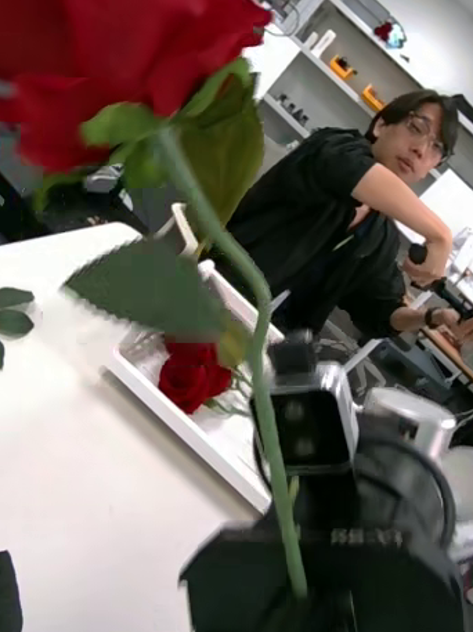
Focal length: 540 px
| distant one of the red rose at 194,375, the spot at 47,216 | The spot at 47,216 |
